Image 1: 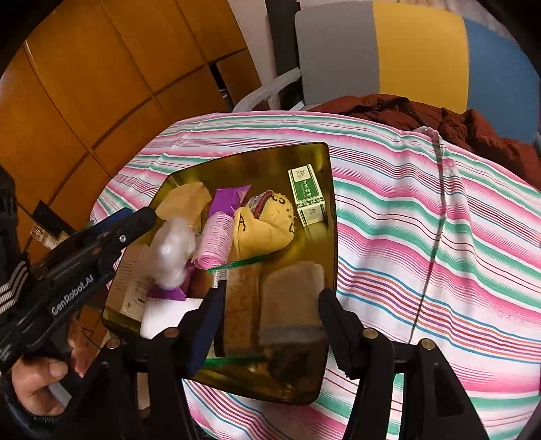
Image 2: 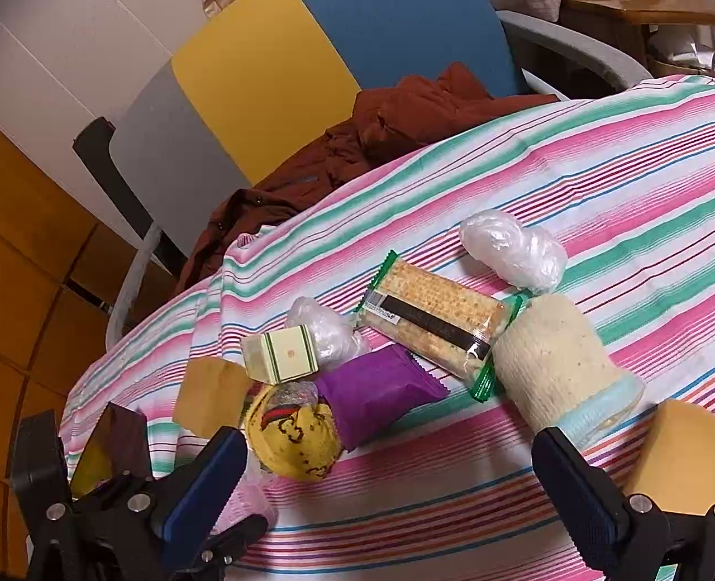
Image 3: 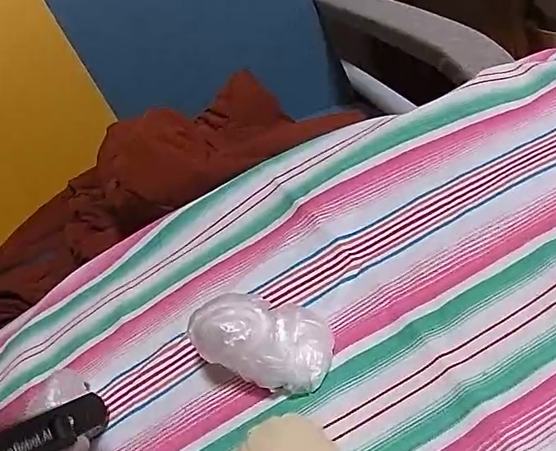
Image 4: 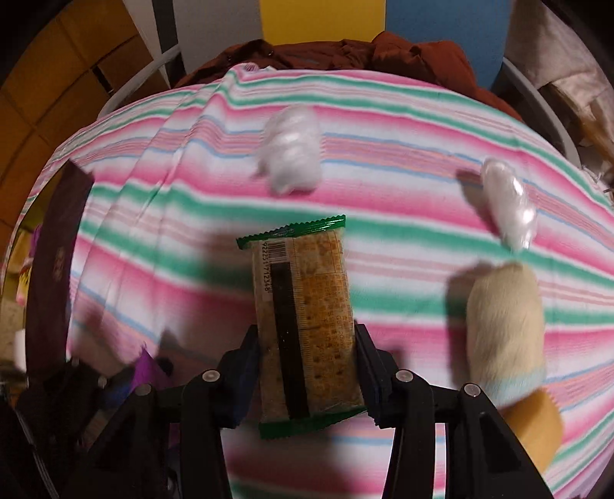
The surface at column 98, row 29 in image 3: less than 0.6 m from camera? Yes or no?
no

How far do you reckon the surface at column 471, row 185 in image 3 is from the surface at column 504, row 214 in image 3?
approx. 0.035 m

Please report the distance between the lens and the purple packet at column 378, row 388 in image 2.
approx. 0.183 m

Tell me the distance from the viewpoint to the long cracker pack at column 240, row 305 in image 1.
approx. 0.183 m

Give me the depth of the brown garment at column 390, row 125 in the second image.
approx. 0.354 m

